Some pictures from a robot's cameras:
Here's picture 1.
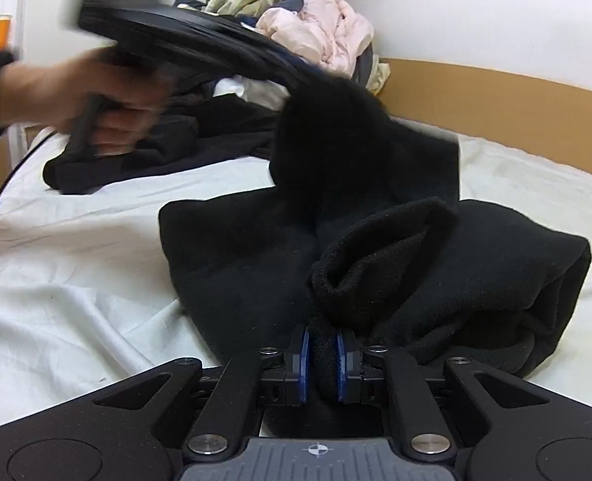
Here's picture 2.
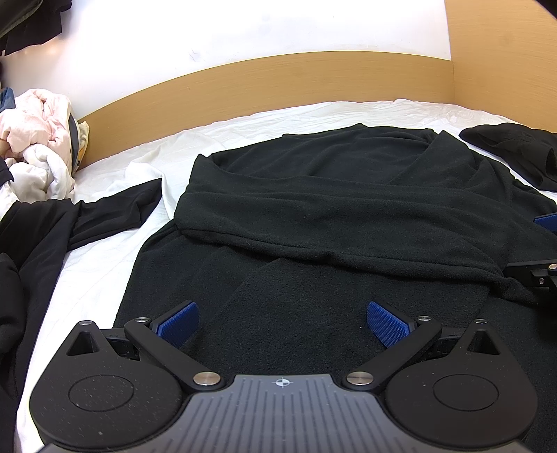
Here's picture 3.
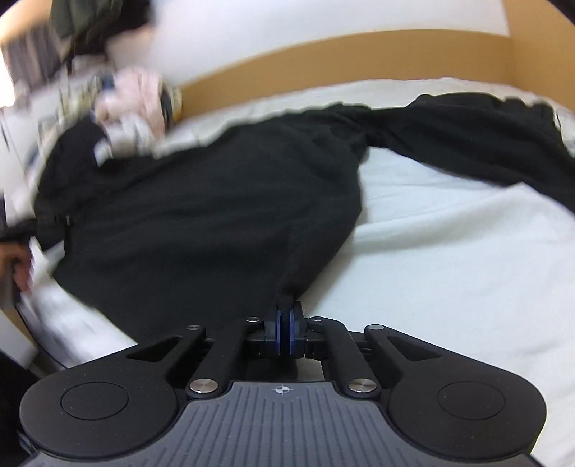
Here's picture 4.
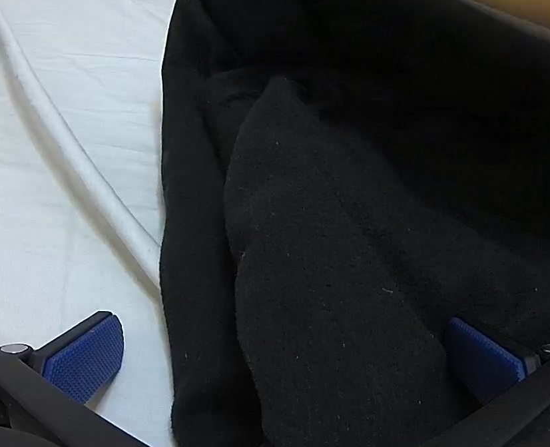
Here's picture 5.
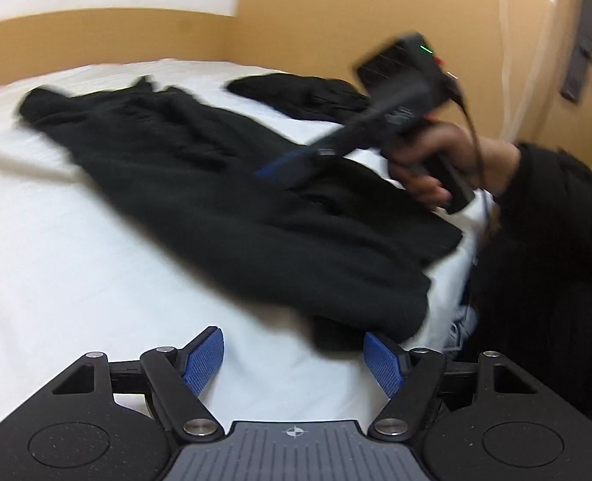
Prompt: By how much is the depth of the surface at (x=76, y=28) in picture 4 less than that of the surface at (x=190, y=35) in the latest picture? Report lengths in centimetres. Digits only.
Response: 66.7

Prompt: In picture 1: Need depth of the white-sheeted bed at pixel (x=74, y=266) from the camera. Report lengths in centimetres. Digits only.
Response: 26.2

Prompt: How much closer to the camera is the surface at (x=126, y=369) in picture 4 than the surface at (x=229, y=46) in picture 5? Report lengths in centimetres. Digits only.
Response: 103.2

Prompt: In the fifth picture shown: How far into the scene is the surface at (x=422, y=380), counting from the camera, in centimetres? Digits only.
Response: 7.4

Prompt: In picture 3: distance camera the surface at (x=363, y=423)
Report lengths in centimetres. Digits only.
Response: 4.3

